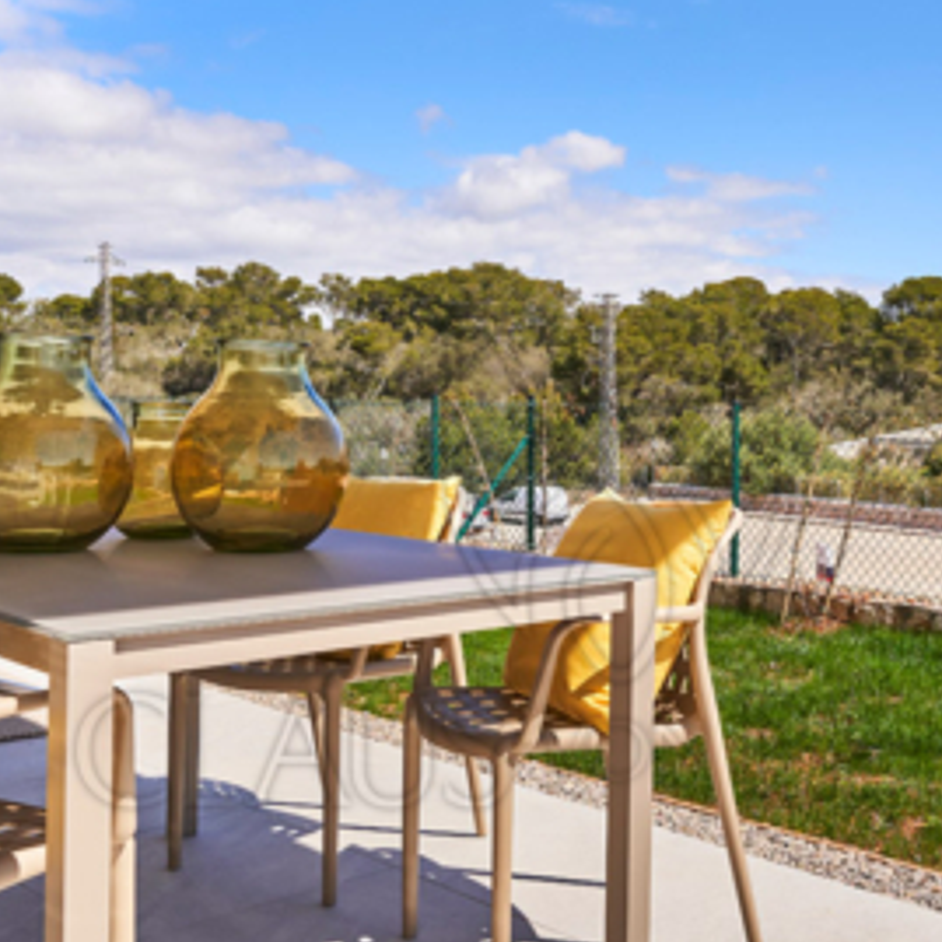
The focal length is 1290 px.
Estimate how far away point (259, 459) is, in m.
2.066
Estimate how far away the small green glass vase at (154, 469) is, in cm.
232.4
